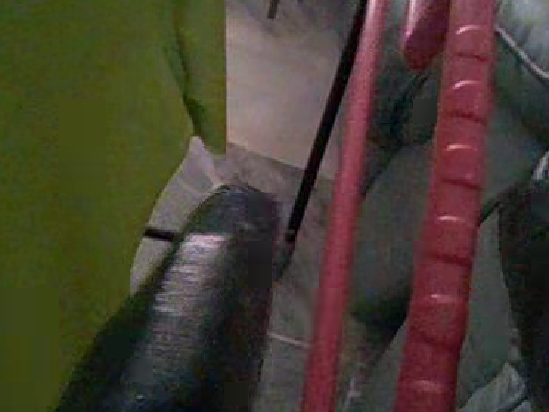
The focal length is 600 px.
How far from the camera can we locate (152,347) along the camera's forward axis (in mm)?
64

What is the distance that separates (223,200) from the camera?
91mm

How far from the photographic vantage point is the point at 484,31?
0.389 ft

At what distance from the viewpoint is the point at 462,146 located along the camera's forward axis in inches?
4.20

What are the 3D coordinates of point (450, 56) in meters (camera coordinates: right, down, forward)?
(0.036, -0.030, 0.118)

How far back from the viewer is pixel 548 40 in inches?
17.40

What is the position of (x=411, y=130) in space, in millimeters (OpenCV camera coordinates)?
(154, -84, 660)

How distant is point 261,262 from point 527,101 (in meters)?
0.425

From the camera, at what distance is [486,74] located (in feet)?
0.377

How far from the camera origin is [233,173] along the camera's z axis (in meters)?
0.962

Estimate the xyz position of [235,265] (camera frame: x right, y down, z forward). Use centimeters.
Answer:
(-0.5, 0.7, 7.6)

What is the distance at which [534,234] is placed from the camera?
84 millimetres

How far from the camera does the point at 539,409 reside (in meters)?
0.086

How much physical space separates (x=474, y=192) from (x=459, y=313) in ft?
0.080
